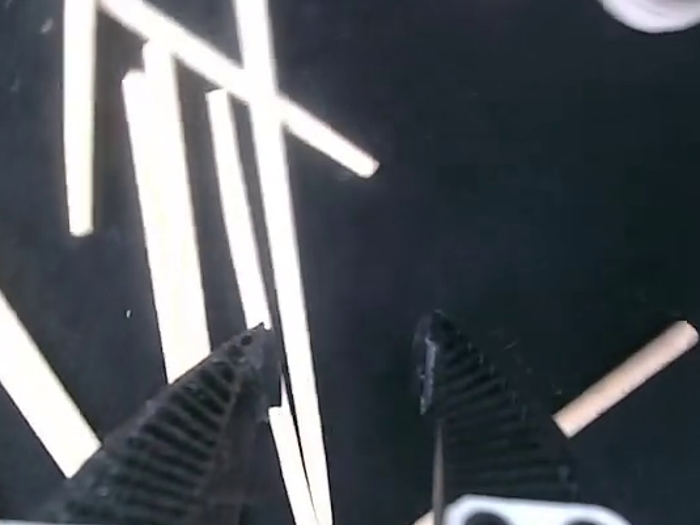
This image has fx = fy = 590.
Prompt: Looking at this photo, what's the depth of pixel <70, 291>, in millimeters?
Response: Pixel <70, 291> sits about 148 mm away.

Prompt: Camera distance of pixel <577, 216>, in millimeters?
Response: Its depth is about 159 mm.

Prompt: Report the depth value at pixel <37, 259>. (Unit: millimeters)
Response: It's 145 mm away.

Prompt: how far between pixel <398, 305> and pixel <37, 259>
(Unit: millimeters)
Response: Around 93 mm, point to point.

